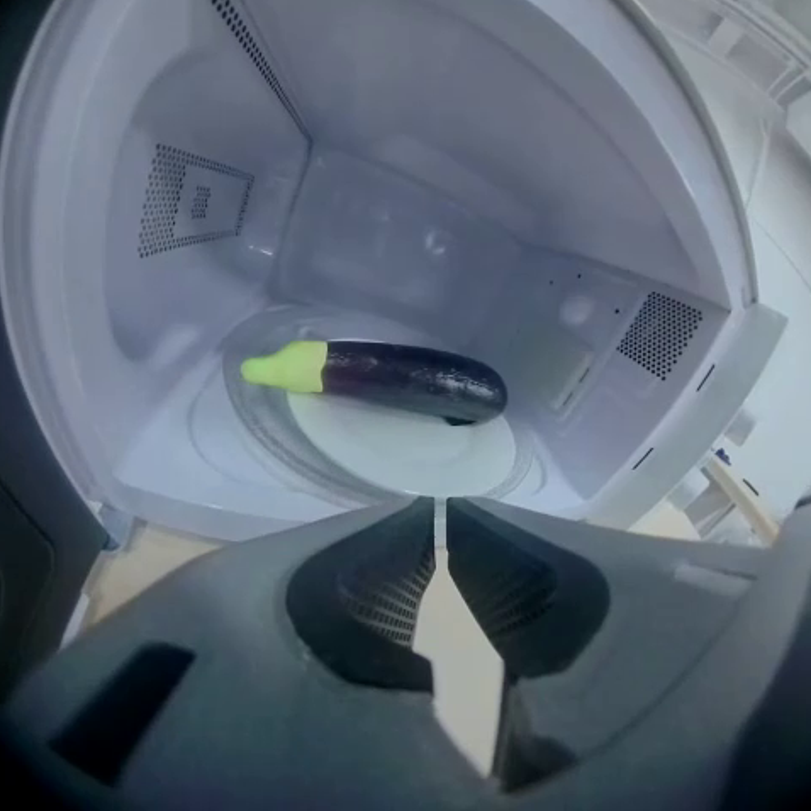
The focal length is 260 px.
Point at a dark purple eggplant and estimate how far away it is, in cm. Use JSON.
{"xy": [404, 377], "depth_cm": 16.6}
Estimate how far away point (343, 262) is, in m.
0.27
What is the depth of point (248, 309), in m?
0.20
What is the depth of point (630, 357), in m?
0.17
